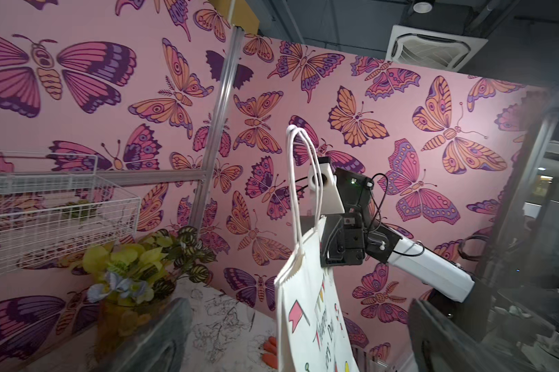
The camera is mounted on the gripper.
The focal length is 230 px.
For alignment with the white bag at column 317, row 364, what lateral step should the arm take in cm? Reply in plain English.
Answer:
Lining my fingers up with the white bag takes a sideways move of 1.2 centimeters right.
What's the along-axis gap between the gripper tips and the white bag in cm? Reply in plain English.
Answer:
The gripper's remaining advance to be level with the white bag is 3.2 centimeters.
